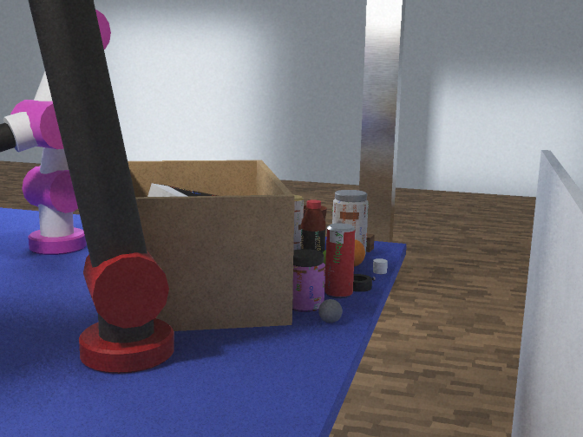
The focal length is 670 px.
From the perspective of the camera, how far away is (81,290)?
126.1cm

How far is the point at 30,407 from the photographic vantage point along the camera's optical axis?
0.838 meters

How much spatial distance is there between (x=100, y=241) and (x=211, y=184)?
535 millimetres

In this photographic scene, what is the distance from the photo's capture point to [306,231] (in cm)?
139.1

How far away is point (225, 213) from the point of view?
1.052 metres

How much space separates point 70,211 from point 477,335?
69.83 inches

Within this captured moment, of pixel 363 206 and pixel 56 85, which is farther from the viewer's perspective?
pixel 363 206

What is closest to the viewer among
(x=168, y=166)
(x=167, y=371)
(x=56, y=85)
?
(x=56, y=85)

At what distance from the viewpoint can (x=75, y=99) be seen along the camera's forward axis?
0.854 metres

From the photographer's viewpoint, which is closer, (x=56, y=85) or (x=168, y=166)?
(x=56, y=85)

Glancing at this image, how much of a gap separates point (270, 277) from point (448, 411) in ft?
4.024

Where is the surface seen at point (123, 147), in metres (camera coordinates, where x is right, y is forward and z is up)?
(-0.229, 0.911, 0.096)

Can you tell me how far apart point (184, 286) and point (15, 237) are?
2.474 feet

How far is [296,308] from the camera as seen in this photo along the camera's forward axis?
1.169 metres

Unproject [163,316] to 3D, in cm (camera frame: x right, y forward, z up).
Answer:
(-20.6, 107.3, -15.8)

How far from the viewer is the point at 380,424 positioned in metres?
1.995

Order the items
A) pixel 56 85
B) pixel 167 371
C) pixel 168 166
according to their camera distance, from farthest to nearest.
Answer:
pixel 168 166 > pixel 167 371 > pixel 56 85

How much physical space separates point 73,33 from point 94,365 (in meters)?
0.449

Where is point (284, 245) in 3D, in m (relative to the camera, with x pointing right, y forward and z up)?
(-0.012, 1.081, -0.044)

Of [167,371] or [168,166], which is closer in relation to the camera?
[167,371]

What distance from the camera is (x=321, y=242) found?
1.399 metres

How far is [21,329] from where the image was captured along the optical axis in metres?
1.077

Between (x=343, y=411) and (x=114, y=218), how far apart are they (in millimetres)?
1366
